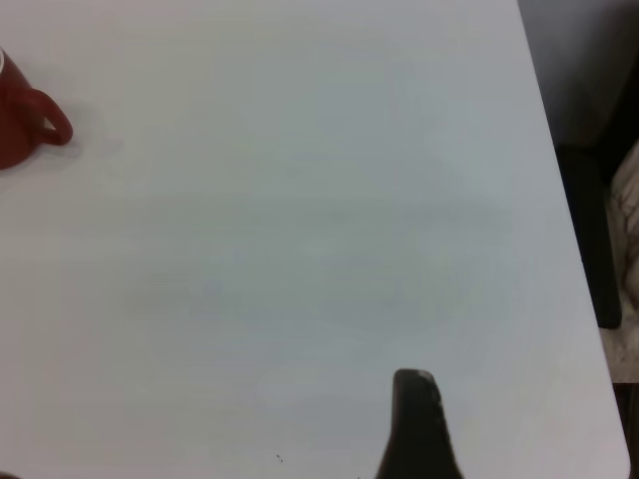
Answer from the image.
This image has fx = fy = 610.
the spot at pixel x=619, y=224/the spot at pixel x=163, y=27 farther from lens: the spot at pixel x=619, y=224
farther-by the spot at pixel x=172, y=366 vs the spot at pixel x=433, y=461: 38.7 cm
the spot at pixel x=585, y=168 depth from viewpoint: 83.1 cm
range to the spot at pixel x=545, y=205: 55.5 cm
